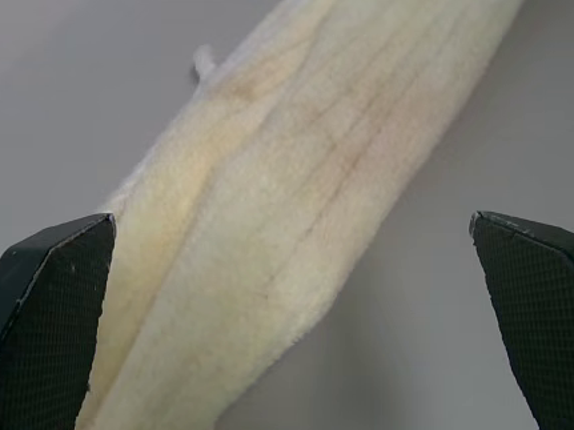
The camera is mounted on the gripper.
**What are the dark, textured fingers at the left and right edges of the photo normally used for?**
Gripping and holding objects

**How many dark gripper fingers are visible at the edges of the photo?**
Two

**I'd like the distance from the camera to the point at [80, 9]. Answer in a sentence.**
Relative to the camera, the point at [80, 9] sits at a depth of 0.323 m.

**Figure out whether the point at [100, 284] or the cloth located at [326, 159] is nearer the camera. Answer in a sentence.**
Out of the cloth located at [326, 159] and the point at [100, 284], closest to the camera is the point at [100, 284].

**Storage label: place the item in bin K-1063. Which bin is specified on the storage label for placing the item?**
The label specifies bin K-1063.

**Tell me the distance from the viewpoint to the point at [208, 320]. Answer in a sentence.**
The estimated depth of the point at [208, 320] from the camera is 0.146 m.

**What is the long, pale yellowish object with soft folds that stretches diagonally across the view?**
A folded cloth or towel

